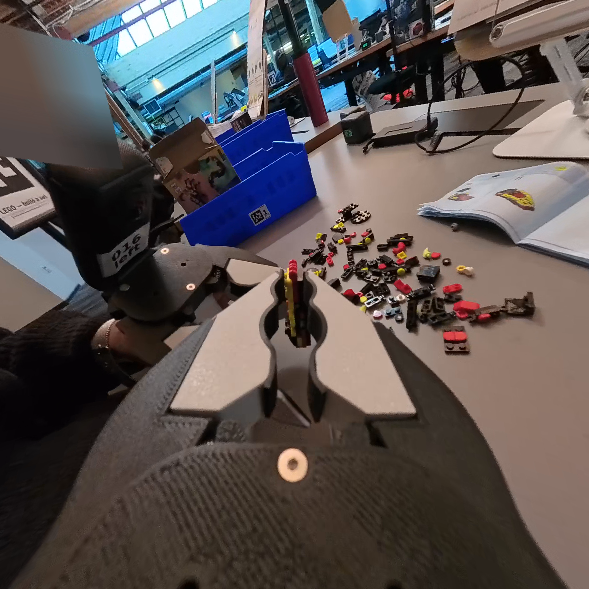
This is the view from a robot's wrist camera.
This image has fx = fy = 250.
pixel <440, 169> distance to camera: 40 cm
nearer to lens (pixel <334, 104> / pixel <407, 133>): pixel <407, 133>
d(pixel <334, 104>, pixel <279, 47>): 155 cm
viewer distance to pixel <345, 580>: 4 cm
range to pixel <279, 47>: 465 cm
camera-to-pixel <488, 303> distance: 21 cm
